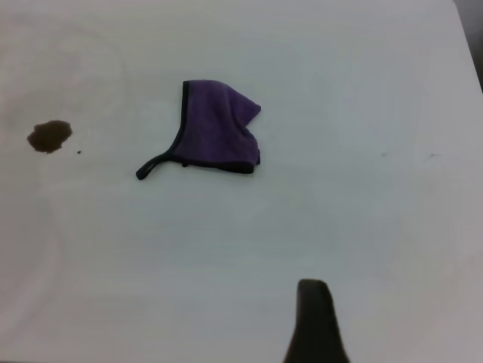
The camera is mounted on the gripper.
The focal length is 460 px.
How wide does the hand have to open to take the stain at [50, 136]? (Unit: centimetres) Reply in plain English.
The estimated width of the stain at [50, 136] is 5.3 cm.
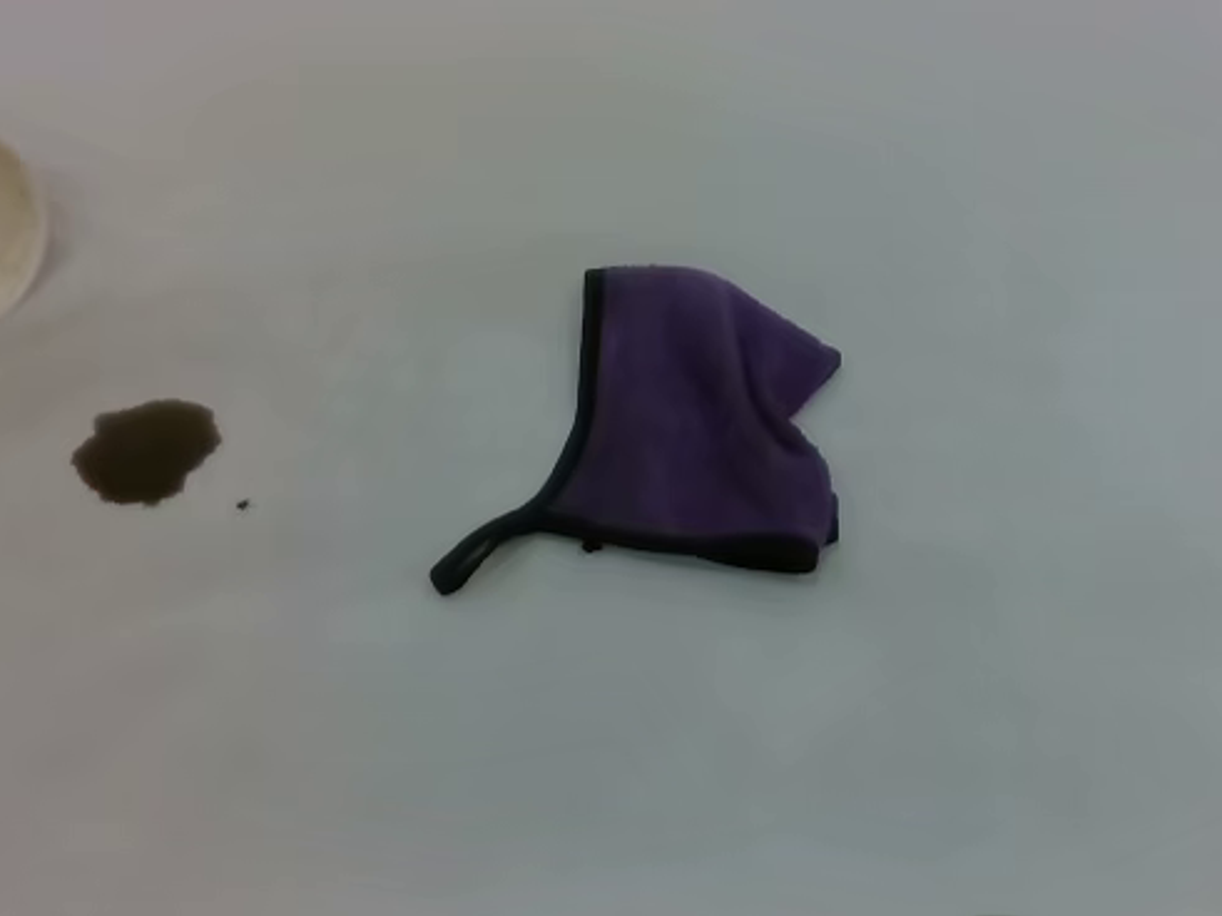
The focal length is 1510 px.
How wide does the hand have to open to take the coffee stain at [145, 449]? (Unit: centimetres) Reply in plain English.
The estimated width of the coffee stain at [145, 449] is 5.3 cm.
